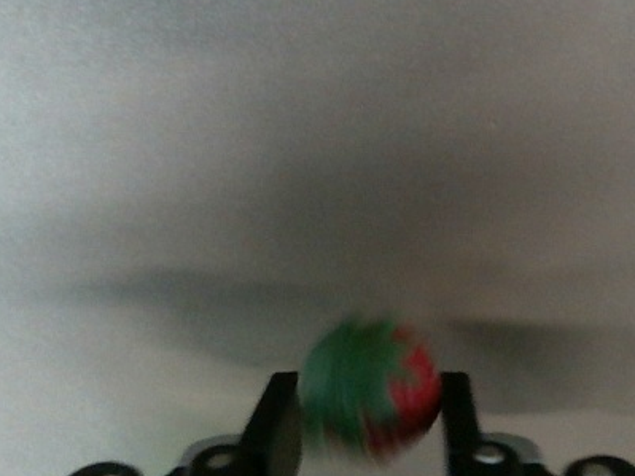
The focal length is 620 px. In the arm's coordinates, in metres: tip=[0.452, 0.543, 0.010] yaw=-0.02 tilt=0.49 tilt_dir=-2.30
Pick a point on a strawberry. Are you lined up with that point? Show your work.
Strawberry: at (366, 387)
Going straight down, the gripper lands at: (380, 382)
Error right in the picture ≈ 0.007 m (as if seen from straight overhead; perspective puts the point's pixel left of the landing spot)
Error up in the picture ≈ 0.024 m
Picture right, in the arm's axes = (cos(yaw), sin(yaw)) = (cos(-0.02), sin(-0.02)) = (1.000, -0.020)
Picture up, in the arm's axes = (-sin(yaw), cos(yaw)) = (0.020, 1.000)
Move = error right * picture right + error up * picture up = 0.007 * (1.000, -0.020) + 0.024 * (0.020, 1.000) = (0.007, 0.024) m
New position = tip + move = (0.452, 0.543) + (0.007, 0.024) = (0.459, 0.567) m
Distance to move = sqrt(0.007^2 + 0.024^2) = 0.025 m
Lined up (within 0.02 m)? 0.025 >= 0.02, so no
